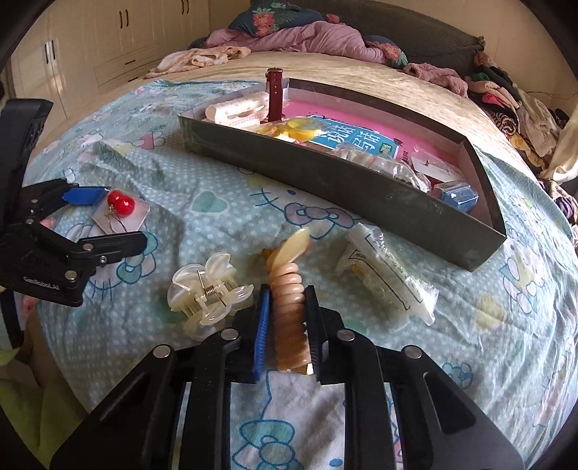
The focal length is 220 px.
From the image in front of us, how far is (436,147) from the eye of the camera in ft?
0.797

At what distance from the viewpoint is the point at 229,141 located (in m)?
0.163

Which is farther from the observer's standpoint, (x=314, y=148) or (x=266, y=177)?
(x=314, y=148)

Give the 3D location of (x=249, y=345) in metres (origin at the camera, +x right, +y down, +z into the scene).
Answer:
(-0.014, 0.040, 0.074)

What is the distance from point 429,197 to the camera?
111 mm

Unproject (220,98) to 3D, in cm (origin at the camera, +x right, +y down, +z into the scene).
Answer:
(-7.8, -16.4, 21.7)

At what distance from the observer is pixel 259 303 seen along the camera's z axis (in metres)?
0.100

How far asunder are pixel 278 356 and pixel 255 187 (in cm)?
11.6

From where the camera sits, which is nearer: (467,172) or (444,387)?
(444,387)

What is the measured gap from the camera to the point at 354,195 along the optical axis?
5.57 inches

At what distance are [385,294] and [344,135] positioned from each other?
0.183 m

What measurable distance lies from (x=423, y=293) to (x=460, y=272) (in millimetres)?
51

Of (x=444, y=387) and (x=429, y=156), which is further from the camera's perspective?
(x=429, y=156)

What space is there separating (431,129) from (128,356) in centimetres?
40.2

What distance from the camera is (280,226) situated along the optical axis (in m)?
0.143

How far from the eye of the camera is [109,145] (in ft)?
0.646

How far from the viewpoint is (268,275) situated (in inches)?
4.95
